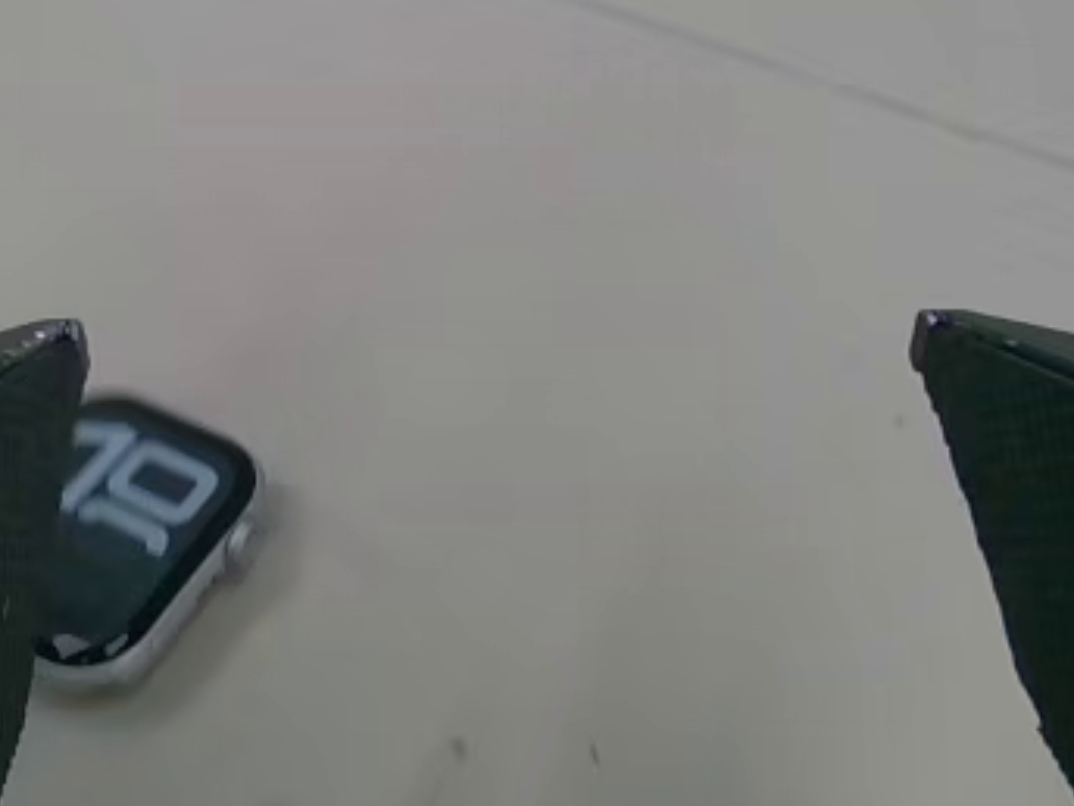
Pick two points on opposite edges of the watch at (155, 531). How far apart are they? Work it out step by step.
Actual span ≈ 3.7 cm
Endpoints: (126, 686), (177, 419)
Span in the image = √((177 − 126)² + (686 − 419)²) = 272 px
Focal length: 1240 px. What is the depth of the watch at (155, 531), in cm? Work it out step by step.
Depth = focal length × actual span ÷ span in the image = 1240 × 3.7 ÷ 272 = 16.9 cm
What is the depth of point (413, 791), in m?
0.156
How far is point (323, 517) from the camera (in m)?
0.186
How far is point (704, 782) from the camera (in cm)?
15.1
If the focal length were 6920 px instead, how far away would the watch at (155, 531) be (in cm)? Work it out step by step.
Depth = focal length × actual span ÷ span in the image = 6920 × 3.7 ÷ 272 = 94.1 cm
